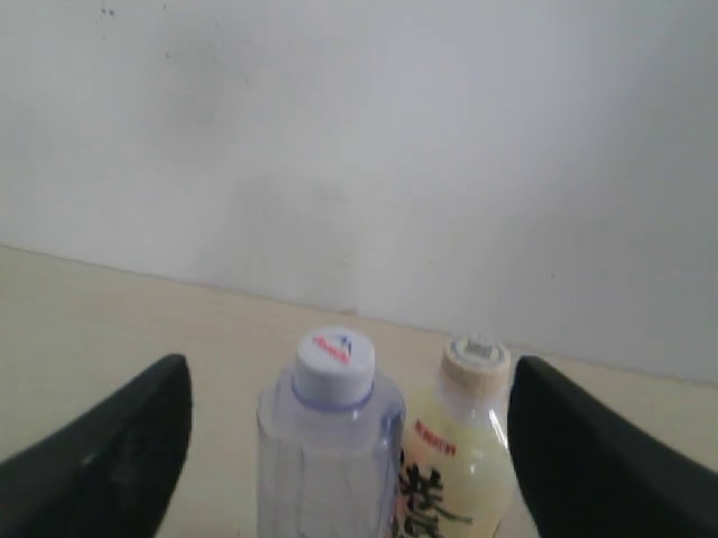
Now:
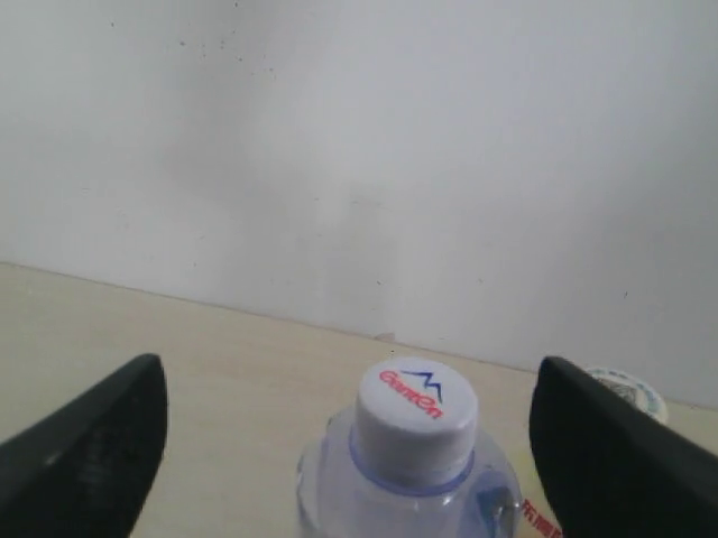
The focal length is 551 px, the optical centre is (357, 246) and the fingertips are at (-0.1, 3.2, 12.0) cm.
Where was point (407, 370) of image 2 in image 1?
[331, 335]
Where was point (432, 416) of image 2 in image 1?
[343, 364]
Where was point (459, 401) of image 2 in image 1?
[361, 355]
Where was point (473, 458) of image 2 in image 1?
[373, 390]
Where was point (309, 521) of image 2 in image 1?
[264, 433]
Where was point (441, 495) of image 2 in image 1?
[350, 411]
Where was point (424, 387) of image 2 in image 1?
[340, 346]
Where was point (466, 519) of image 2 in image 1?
[366, 425]
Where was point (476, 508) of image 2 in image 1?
[374, 418]
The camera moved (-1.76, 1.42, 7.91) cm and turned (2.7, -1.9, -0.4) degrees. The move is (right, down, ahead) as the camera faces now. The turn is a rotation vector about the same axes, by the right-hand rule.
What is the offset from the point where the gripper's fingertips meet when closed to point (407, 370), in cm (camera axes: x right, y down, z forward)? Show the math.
Same point in image 1: (331, 335)
Lens distortion: small
With the camera's turn undone = (331, 335) rotated by (-2.7, 1.9, 0.4) degrees = (348, 362)
Disparity in x = 348 - 407 = -59 px
Pixels from centre = 348 - 357 = -9 px
Depth = (focal length * move right - pixels from centre * move ahead) / disparity = (551 * (-1.76) - (-9) * 7.91) / (-59) = (-969.76 - (-71.19)) / (-59) = -898.57 / (-59) = 15.2 cm
Right of the camera = (x - centre x) * depth / focal length = (407 - 357) * 15.2 / 551 = 1.4 cm
Down from the camera = (y - centre y) * depth / focal length = (370 - 246) * 15.2 / 551 = 3.4 cm
Offset = (right, down, depth) - fingertips = (1.4, 3.4, 15.2) - (-0.1, 3.2, 12.0) = (1.5, 0.2, 3.2) cm
If I closed now, would that point be between the fingertips? no
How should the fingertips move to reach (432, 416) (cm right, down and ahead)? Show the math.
Same point in image 1: (343, 364)
Lens distortion: small
With the camera's turn undone = (343, 364) rotated by (-2.7, 1.9, 0.4) degrees = (360, 391)
Disparity in x = 360 - 432 = -72 px
Pixels from centre = 360 - 357 = 3 px
Depth = (focal length * move right - pixels from centre * move ahead) / disparity = (551 * (-1.76) - 3 * 7.91) / (-72) = (-969.76 - 23.73) / (-72) = -993.49 / (-72) = 13.8 cm
Right of the camera = (x - centre x) * depth / focal length = (432 - 357) * 13.8 / 551 = 1.9 cm
Down from the camera = (y - centre y) * depth / focal length = (416 - 246) * 13.8 / 551 = 4.3 cm
Offset = (right, down, depth) - fingertips = (1.9, 4.3, 13.8) - (-0.1, 3.2, 12.0) = (2.0, 1.1, 1.8) cm
If I closed now, would that point be between the fingertips? maybe
